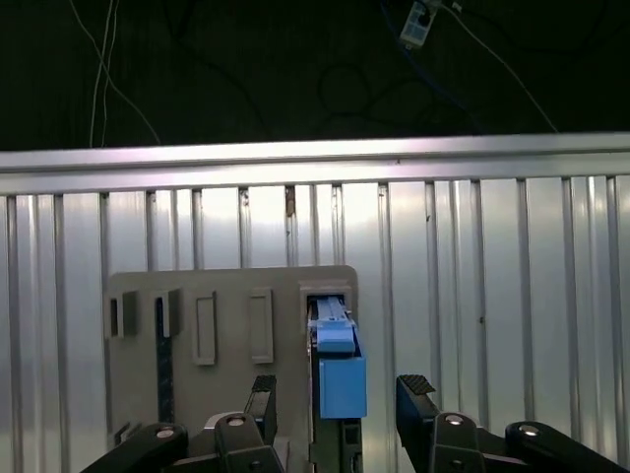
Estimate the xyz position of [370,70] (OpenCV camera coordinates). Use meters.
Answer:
(0.172, -0.507, 1.159)

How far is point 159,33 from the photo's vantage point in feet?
3.793

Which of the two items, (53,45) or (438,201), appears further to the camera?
(53,45)

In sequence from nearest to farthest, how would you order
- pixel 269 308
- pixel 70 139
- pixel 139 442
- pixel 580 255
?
1. pixel 139 442
2. pixel 269 308
3. pixel 580 255
4. pixel 70 139

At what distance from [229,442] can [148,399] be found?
26.5cm

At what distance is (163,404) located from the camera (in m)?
0.306

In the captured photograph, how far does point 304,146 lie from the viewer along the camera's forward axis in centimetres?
33.4

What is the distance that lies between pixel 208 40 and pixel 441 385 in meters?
1.172

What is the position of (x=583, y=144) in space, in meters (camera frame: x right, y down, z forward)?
(0.232, -0.083, 0.332)

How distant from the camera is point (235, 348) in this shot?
32.2 cm

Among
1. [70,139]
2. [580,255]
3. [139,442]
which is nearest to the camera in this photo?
[139,442]

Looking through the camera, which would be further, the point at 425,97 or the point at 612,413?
the point at 425,97

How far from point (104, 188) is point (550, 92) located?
128.7cm

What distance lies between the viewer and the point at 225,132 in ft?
3.799

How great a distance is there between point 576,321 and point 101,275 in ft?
1.343

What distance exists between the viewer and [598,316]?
1.091 ft

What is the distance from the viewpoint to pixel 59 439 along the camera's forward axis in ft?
1.077

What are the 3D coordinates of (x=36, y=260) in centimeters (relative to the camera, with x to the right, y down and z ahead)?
(-23.7, 1.7, 33.3)

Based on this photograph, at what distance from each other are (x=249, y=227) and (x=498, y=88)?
1.121 meters

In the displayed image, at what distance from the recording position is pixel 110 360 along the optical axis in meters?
0.324

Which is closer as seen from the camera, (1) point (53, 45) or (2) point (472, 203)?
(2) point (472, 203)

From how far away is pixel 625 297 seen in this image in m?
0.333

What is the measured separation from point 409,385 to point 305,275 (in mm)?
190
